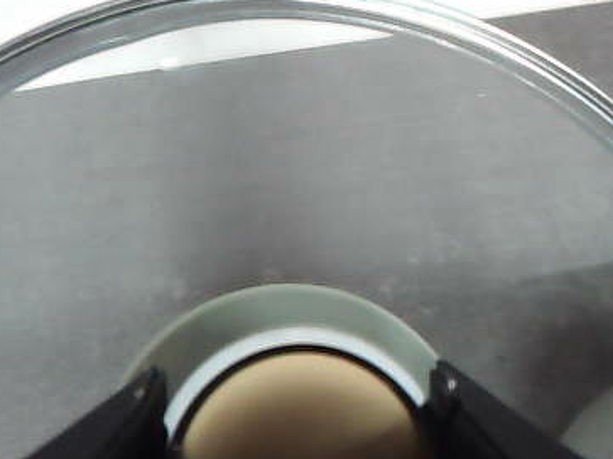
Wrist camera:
Of the lid seen at (x=254, y=218) and the spot at pixel (x=485, y=429), the shallower in depth is the spot at pixel (x=485, y=429).
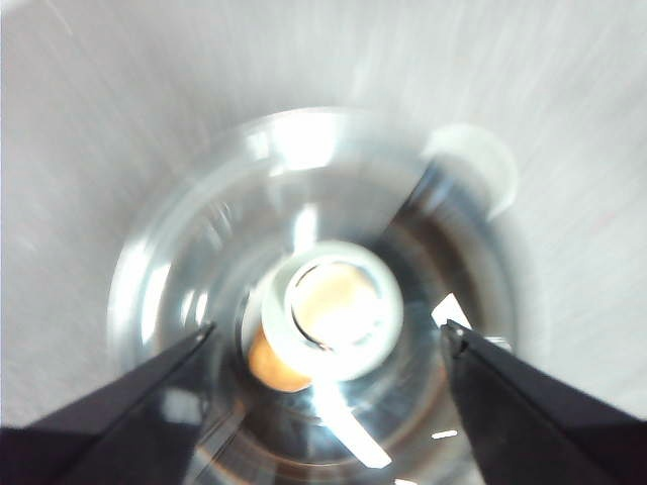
Of the knob seen at (x=330, y=322) and the spot at pixel (x=284, y=406), the shallower in depth is the knob seen at (x=330, y=322).
